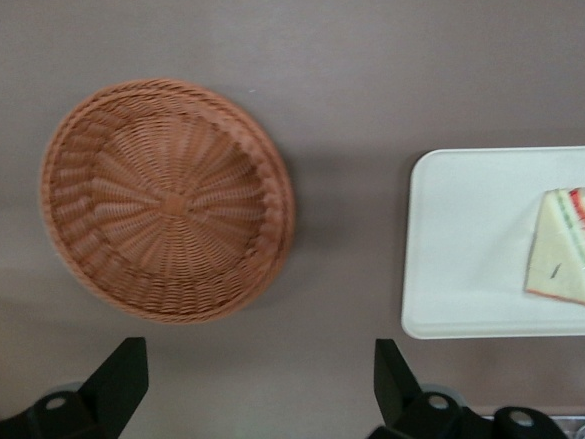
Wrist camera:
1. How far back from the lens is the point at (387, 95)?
45.3 centimeters.
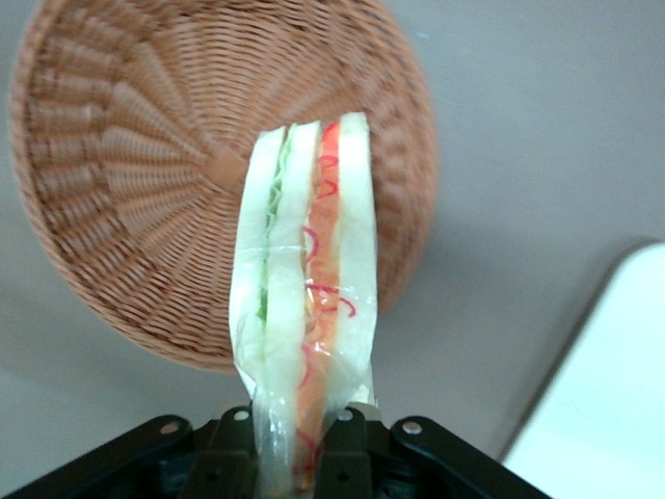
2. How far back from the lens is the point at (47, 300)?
37.7 centimeters.
